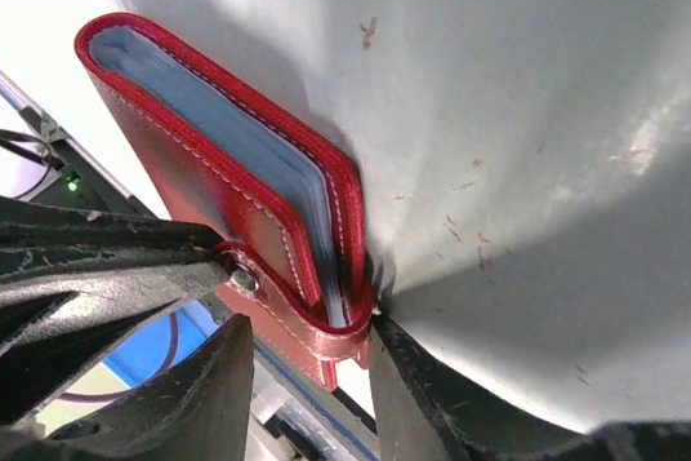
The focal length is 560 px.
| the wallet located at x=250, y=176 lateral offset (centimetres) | left 1.1 |
